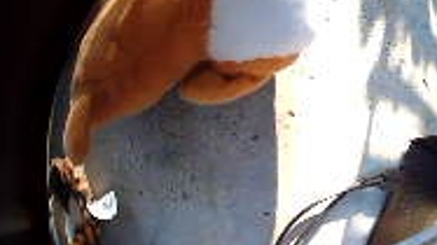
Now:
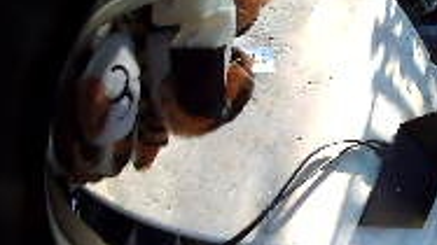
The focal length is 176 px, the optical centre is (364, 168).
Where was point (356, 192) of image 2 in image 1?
[356, 229]
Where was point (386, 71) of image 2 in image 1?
[390, 62]
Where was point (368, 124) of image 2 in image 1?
[365, 153]
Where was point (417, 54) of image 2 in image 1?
[435, 24]
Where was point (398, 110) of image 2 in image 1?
[409, 117]
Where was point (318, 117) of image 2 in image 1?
[286, 177]
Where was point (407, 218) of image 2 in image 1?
[418, 226]
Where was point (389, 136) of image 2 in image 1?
[394, 158]
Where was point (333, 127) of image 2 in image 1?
[311, 180]
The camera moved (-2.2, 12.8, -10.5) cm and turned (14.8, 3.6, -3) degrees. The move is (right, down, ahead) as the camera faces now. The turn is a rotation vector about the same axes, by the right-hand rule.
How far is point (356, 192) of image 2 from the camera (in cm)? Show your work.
Match in image 1: (356, 229)
Lens distortion: small
Without the rotation = (356, 229) rotated by (-14.8, -3.6, 3) degrees = (338, 286)
Parallax in y = 286 - 192 = 94 px
Pixels from centre = 286 - 168 = 118 px
Depth = (focal length * move down - pixels from centre * move ahead) / parallax = (176 * 12.8 - 118 * (-10.5)) / 94 = (2252.8 - (-1239)) / 94 = 3491.8 / 94 = 37.1 cm
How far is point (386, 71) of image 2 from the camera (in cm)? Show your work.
Match in image 1: (390, 62)
Lens distortion: too large to triangulate
Depth ≈ 33.9 cm
